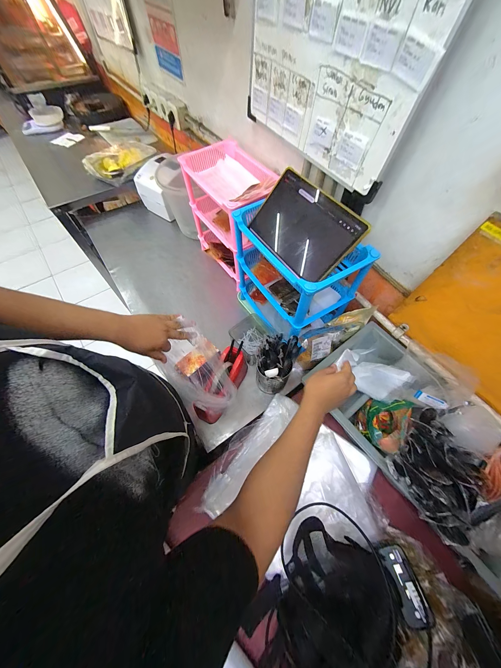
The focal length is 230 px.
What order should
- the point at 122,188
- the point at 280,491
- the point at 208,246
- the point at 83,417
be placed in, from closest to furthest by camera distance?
1. the point at 83,417
2. the point at 280,491
3. the point at 208,246
4. the point at 122,188

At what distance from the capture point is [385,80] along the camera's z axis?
0.379 meters

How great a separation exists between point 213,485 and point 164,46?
4.824 ft

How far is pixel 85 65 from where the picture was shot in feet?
4.499

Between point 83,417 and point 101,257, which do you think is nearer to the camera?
point 83,417

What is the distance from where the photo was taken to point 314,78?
0.469 m

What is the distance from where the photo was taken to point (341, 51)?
414 mm

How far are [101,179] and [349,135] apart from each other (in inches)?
41.46

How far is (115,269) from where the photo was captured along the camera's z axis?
0.907m

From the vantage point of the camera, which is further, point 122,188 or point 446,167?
point 122,188

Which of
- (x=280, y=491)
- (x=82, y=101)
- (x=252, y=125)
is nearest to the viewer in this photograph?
(x=280, y=491)

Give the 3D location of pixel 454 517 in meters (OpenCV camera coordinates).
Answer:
(0.359, 0.323, 0.398)

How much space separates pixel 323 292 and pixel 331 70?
0.449 meters

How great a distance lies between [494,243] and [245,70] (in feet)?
2.565

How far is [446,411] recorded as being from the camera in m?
0.520

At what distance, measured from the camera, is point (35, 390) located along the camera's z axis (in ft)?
0.712

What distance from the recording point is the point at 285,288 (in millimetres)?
665

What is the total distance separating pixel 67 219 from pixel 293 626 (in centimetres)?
148.7

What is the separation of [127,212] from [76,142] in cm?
62.0

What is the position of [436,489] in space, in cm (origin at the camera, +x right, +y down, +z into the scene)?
(35.2, 29.4, 42.8)

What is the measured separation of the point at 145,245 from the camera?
0.957 meters

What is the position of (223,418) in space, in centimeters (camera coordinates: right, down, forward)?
(-7.6, 24.1, 64.3)

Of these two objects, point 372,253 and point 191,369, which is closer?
point 372,253
